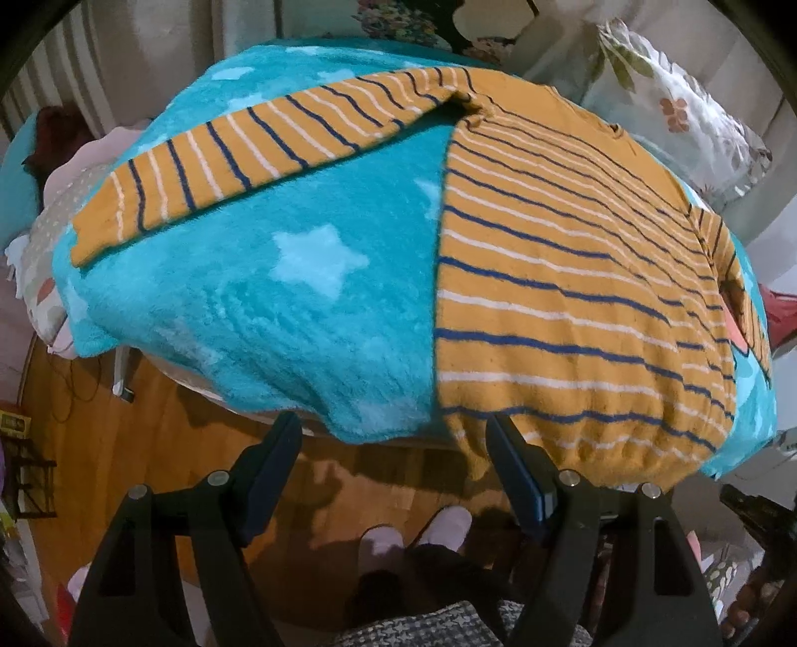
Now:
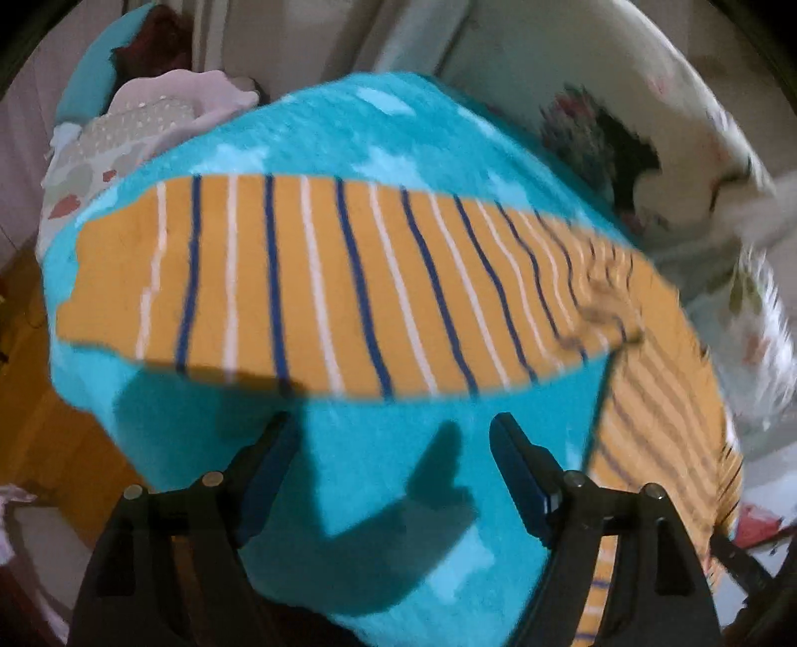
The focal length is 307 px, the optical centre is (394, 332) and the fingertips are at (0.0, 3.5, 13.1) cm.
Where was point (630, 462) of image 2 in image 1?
[512, 184]
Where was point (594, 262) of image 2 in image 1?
[413, 81]
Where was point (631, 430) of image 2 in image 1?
[502, 165]
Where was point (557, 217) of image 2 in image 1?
[379, 72]
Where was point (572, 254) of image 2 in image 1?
[387, 83]
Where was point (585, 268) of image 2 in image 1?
[405, 87]
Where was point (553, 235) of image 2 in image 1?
[370, 81]
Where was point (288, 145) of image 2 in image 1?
[177, 126]
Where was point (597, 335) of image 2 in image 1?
[412, 109]
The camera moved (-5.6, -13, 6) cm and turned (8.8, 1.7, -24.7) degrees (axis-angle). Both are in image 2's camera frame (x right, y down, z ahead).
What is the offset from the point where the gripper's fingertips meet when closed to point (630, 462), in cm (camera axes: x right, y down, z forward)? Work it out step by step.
Match in image 1: (512, 184)
Lens distortion: too large to triangulate
Depth ≈ 15.6 cm
Right of the camera ≈ 17.0 cm
Down from the camera ≈ 9.3 cm
Offset = (right, down, depth) - fingertips = (17.0, 9.3, 15.6) - (0.0, 3.5, 13.1) = (17.0, 5.8, 2.5) cm
Between the fingers? no
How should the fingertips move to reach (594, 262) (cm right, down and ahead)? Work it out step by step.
Match in image 1: (413, 81)
Lens distortion: significant, but it mostly cancels in the depth
Without the rotation = (413, 81) rotated by (-8.8, -1.7, 24.7) degrees = (486, 176)
Disparity in x = 486 - 594 = -108 px
Pixels from centre = 486 - 394 = 92 px
Depth = (focal length × move right - pixels from centre × move ahead) / disparity = (307 × (-5.6) - 92 × 6) / (-108) = (-1719.2 - 552) / (-108) = -2271.2 / (-108) = 21.0 cm
Right of the camera ≈ 16.5 cm
Down from the camera ≈ -5.9 cm
Offset = (right, down, depth) - fingertips = (16.5, -5.9, 21.0) - (0.0, 3.5, 13.1) = (16.5, -9.4, 7.9) cm
Between the fingers? no
